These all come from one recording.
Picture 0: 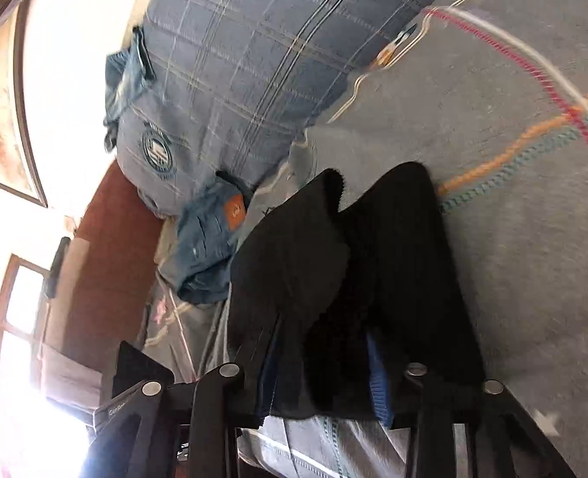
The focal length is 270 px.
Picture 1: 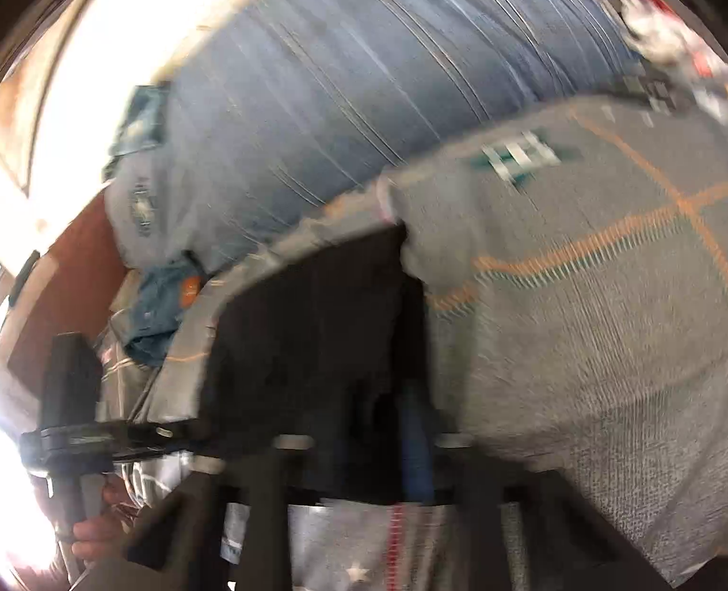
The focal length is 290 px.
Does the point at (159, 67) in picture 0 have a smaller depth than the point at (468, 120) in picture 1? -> No.
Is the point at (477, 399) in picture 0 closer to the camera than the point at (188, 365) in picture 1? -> Yes.
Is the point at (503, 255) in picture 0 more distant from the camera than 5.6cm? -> Yes.
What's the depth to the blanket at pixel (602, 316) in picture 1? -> Approximately 9.6cm.
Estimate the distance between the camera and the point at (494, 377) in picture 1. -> Approximately 11.7cm.
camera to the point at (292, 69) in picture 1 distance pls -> Approximately 34.5cm.
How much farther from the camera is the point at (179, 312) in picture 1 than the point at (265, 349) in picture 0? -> 46.5cm.
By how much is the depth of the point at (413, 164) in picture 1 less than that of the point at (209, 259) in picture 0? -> 18.8cm.
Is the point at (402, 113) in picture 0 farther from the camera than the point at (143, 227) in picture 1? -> No.
